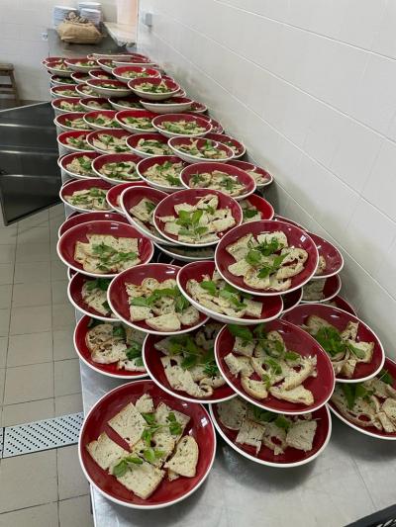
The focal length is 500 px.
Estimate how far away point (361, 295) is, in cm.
109.5
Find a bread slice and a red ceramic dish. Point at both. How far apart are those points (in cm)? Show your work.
Bread slice: pixel (142, 480), depth ≈ 81.7 cm
Red ceramic dish: pixel (165, 486), depth ≈ 82.1 cm
Offset across the image ≈ 4.0 cm
Depth offset = 82.1 - 81.7 = 0.4 cm
Total distance = sqrt(offset across the image^2 + depth offset^2) = sqrt(4.0^2 + 0.4^2) = 4.0 cm
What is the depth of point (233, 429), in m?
0.896
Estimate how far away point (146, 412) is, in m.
0.915
